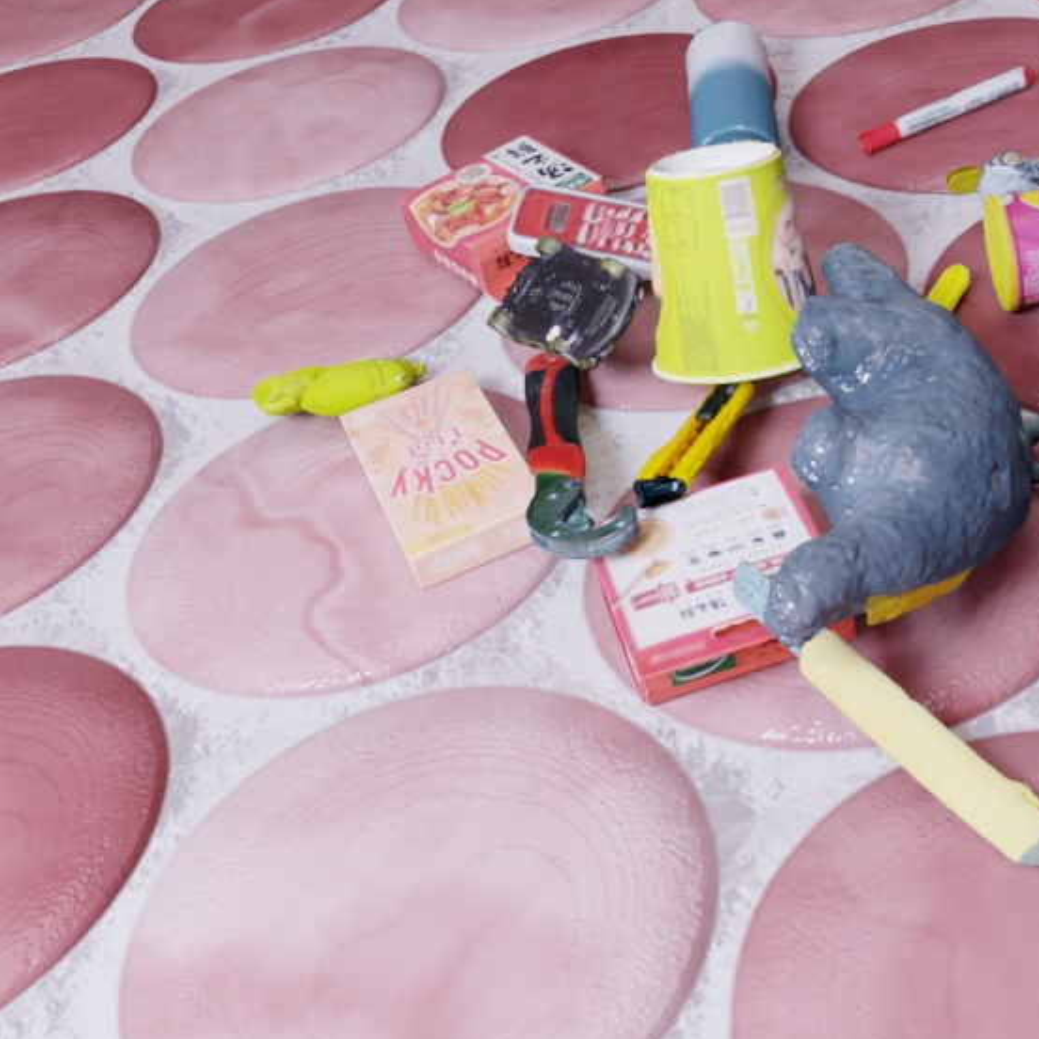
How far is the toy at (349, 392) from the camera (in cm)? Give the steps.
Opposite edges: (251, 398), (424, 375)
Actual size: about 10.9 cm
Apparent size = sqrt((424 - 251)^2 + (398 - 375)^2) = 175 px
Focal length: about 1730 px
Distance from the camera = focal length * actual size / apparent size = 1730 * 10.9 / 175 = 107.8 cm
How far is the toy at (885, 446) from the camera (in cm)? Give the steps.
Opposite edges: (885, 264), (793, 649)
Actual size: about 20.2 cm
Apparent size = sqrt((885 - 793)^2 + (649 - 264)^2) = 396 px
Distance from the camera = focal length * actual size / apparent size = 1730 * 20.2 / 396 = 88.2 cm
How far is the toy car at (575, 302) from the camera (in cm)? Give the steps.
Opposite edges: (516, 276), (625, 330)
Actual size: about 7.5 cm
Apparent size = sqrt((625 - 516)^2 + (330 - 276)^2) = 122 px
Distance from the camera = focal length * actual size / apparent size = 1730 * 7.5 / 122 = 106.4 cm
